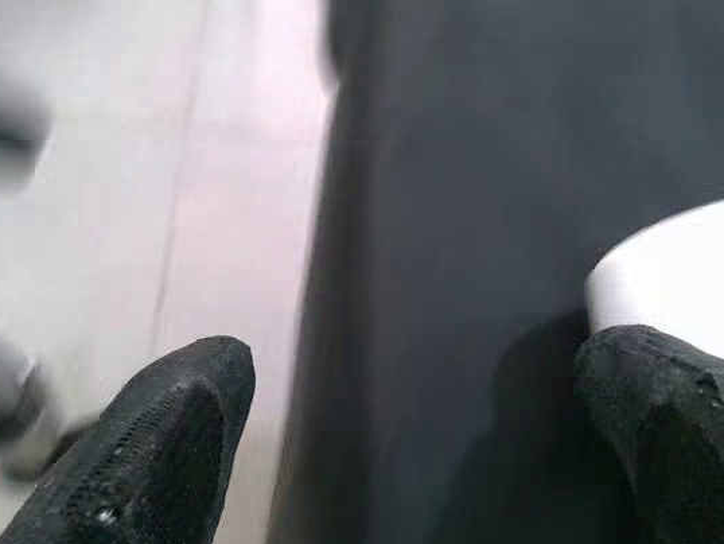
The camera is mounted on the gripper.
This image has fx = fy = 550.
The spot at pixel [520, 54] or the spot at pixel [634, 345]: which one is farther away from the camera? Reply in plain English.

I'd go with the spot at pixel [520, 54].

The spot at pixel [505, 369] or the spot at pixel [525, 210]: which one is farther away from the camera? Reply in plain English.

I'd go with the spot at pixel [525, 210].

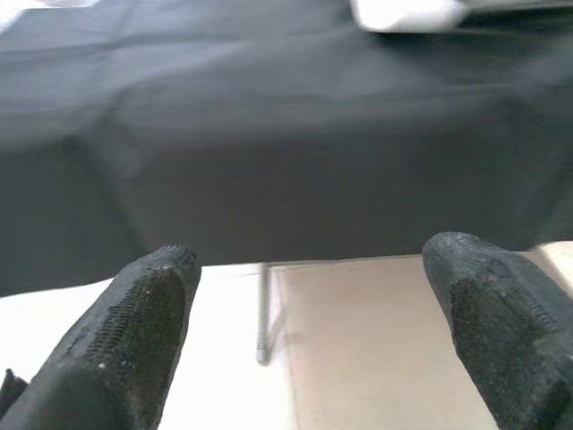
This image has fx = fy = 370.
The spot at pixel [201, 100] or the spot at pixel [503, 299]: which one is farther away from the camera? Reply in plain English.

I'd go with the spot at pixel [201, 100].

The spot at pixel [173, 351] or the spot at pixel [208, 155]: which one is farther away from the camera? Reply in plain English.

I'd go with the spot at pixel [208, 155].

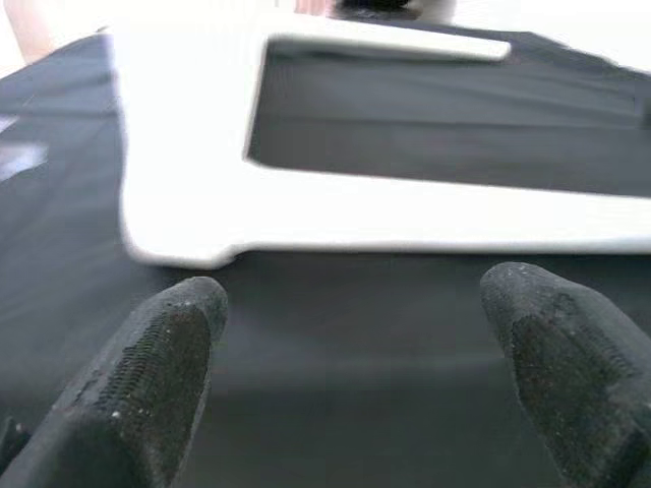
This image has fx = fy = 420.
The spot at pixel [9, 300] or the spot at pixel [212, 315]: which one is farther away from the camera? Reply in plain English.

I'd go with the spot at pixel [9, 300].

The spot at pixel [301, 379] or the spot at pixel [202, 385]: which one is farther away from the camera? Reply in plain English.

I'd go with the spot at pixel [301, 379].

